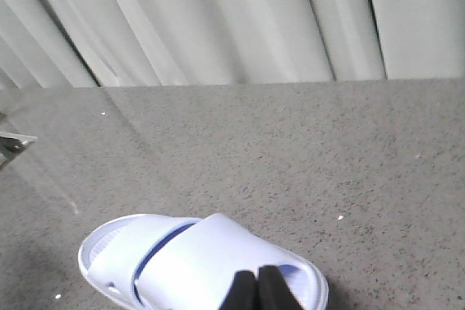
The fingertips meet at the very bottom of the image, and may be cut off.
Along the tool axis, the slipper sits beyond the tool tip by 14.6 cm.
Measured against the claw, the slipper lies left.
